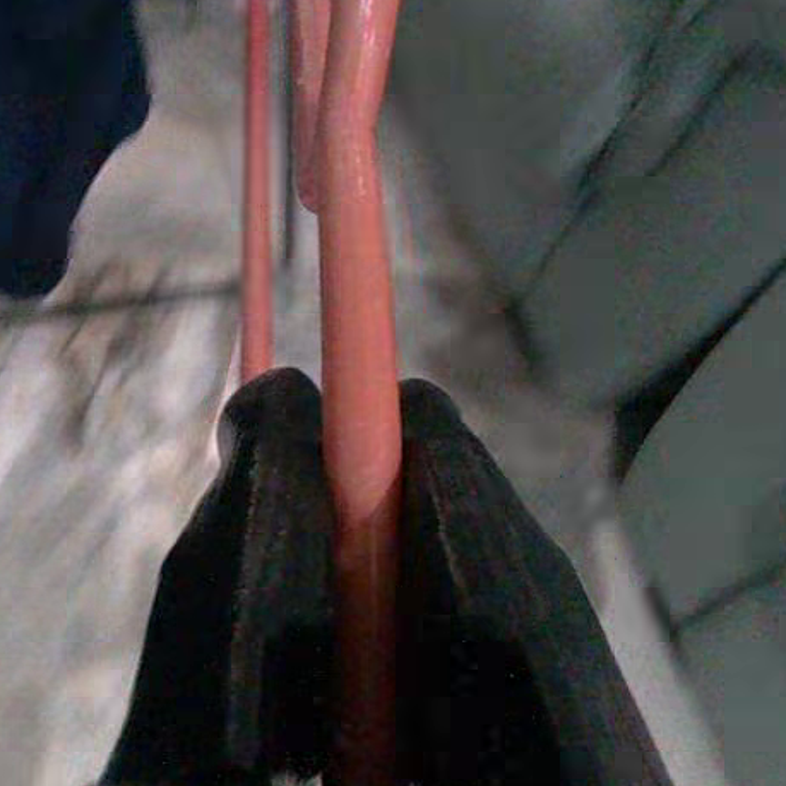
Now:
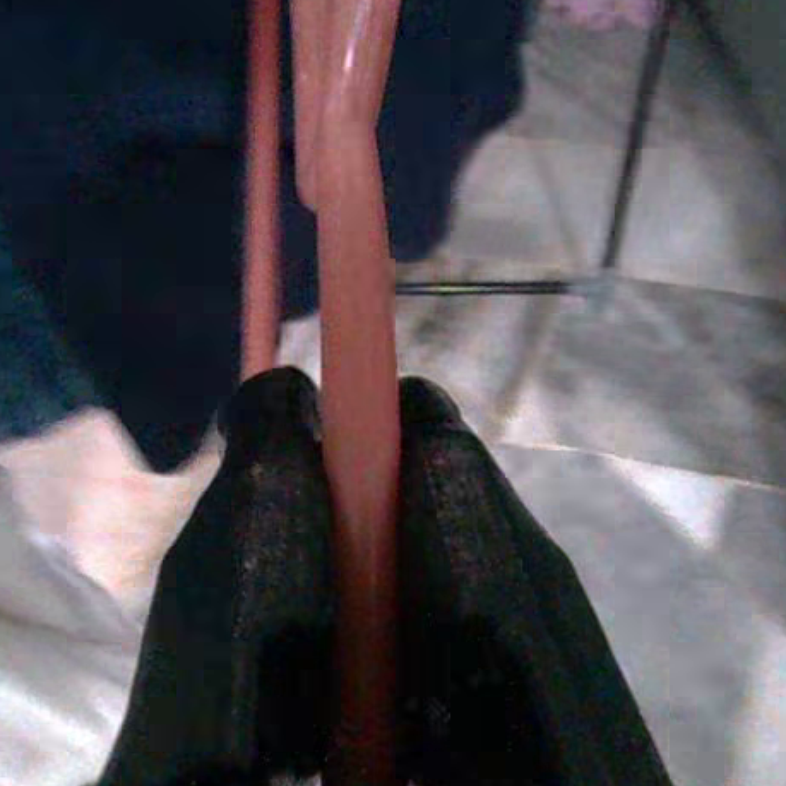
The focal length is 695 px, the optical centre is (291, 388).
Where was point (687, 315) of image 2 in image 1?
hidden
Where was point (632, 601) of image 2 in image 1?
hidden
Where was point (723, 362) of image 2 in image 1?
[401, 345]
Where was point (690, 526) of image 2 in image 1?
hidden
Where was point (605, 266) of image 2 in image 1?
[289, 262]
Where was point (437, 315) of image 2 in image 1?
[130, 325]
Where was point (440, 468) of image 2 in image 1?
on the gripper
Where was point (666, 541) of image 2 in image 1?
hidden
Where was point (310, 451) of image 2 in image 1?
on the gripper
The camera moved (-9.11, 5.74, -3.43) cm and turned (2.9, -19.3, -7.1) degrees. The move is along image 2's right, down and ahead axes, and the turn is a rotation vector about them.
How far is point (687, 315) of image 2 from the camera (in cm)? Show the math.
In image 1: hidden, so can't triangulate
Depth by eye ≈ 91.5 cm
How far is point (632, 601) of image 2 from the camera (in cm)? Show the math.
In image 1: hidden, so can't triangulate
Depth by eye ≈ 72.2 cm
